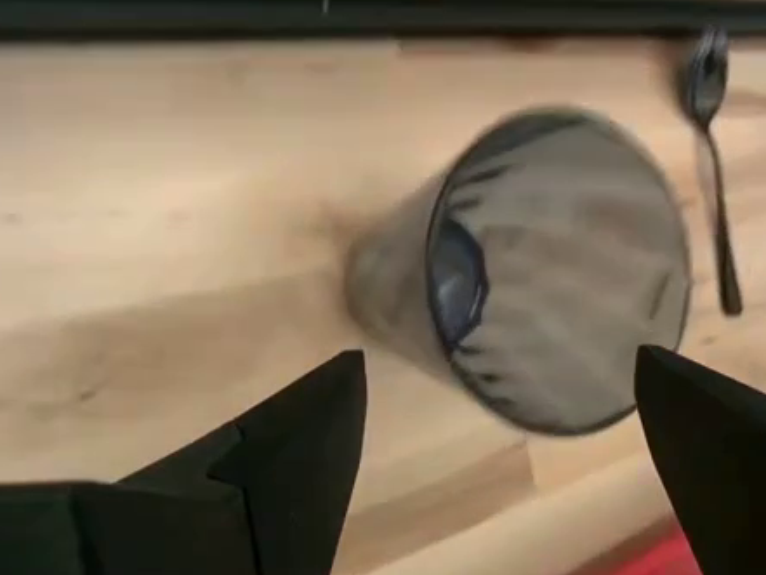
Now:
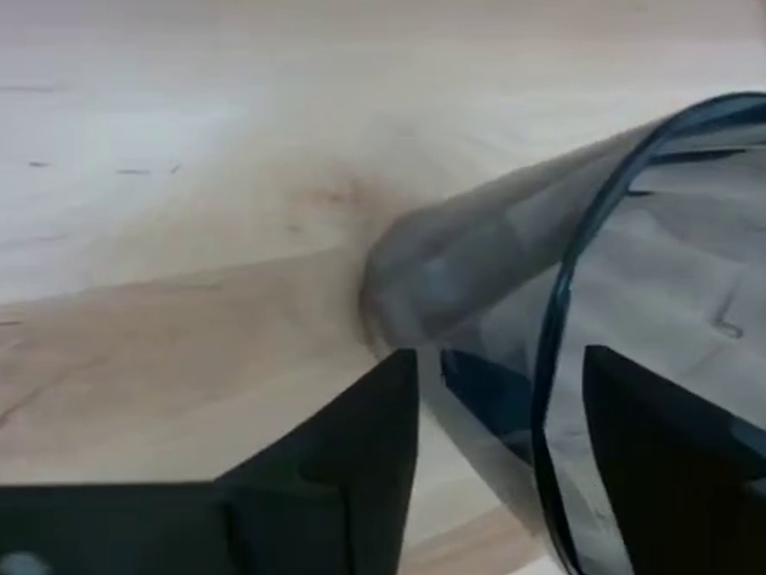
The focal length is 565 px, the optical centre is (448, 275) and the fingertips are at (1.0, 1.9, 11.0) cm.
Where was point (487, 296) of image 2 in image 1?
[407, 292]
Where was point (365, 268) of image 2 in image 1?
[347, 278]
